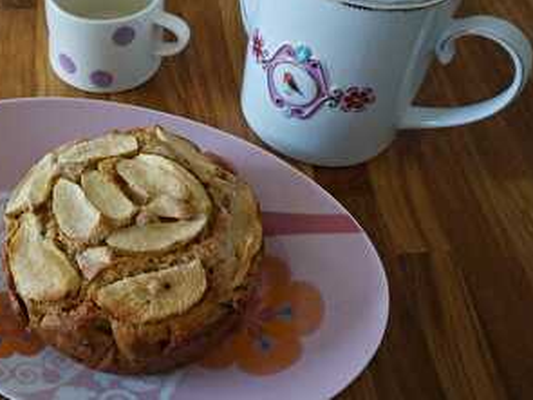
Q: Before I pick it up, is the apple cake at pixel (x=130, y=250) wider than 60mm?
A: Yes
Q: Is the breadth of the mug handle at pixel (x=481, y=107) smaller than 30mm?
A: No
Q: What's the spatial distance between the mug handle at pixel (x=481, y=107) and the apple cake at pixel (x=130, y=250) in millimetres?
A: 255mm
